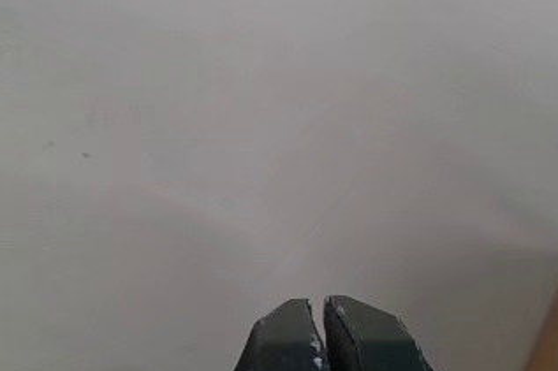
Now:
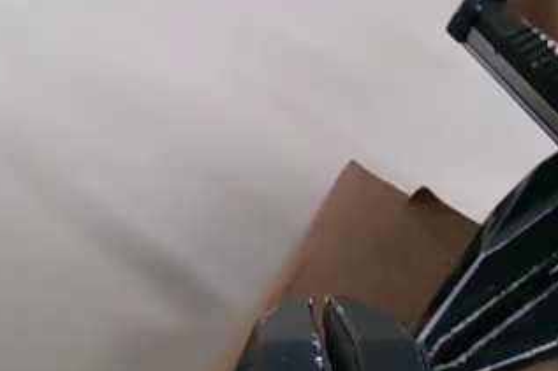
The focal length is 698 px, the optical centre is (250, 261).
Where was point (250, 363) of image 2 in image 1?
on the gripper
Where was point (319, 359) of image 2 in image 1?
on the gripper
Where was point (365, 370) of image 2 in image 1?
on the gripper
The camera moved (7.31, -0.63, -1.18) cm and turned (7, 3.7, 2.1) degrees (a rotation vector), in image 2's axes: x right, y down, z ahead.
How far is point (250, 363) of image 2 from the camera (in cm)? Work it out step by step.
Same point in image 1: it moves with the camera, so can't triangulate
Estimated depth: about 7.6 cm
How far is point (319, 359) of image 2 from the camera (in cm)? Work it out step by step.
Same point in image 1: it moves with the camera, so can't triangulate
Estimated depth: about 7.4 cm
